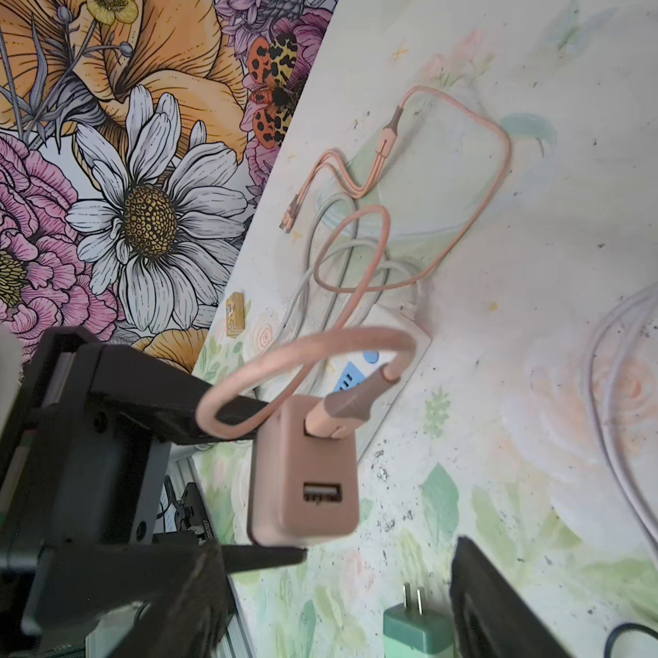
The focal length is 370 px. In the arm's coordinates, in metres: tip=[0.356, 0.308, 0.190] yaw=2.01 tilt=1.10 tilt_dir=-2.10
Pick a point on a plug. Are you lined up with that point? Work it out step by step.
Plug: pixel (347, 405)
Where the gripper would land if lowered straight down: (565, 521)
Error right in the image ~ 0.008 m (as if seen from straight overhead; perspective puts the point's pixel left of the landing spot)
Error up in the image ~ 0.036 m
Image right, in the arm's axes = (cos(yaw), sin(yaw)) = (cos(2.01), sin(2.01)) = (-0.425, 0.905)
Image up, in the arm's axes = (-sin(yaw), cos(yaw)) = (-0.905, -0.425)
Move = error right * image right + error up * image up = 0.008 * (-0.425, 0.905) + 0.036 * (-0.905, -0.425) = (-0.036, -0.008) m
Goal = tip + move = (0.356, 0.308) + (-0.036, -0.008) = (0.320, 0.300) m
Length of the move = sqrt((-0.036)**2 + (-0.008)**2) = 0.037 m
Lined up (within 0.02 m)? 0.037 >= 0.02, so no
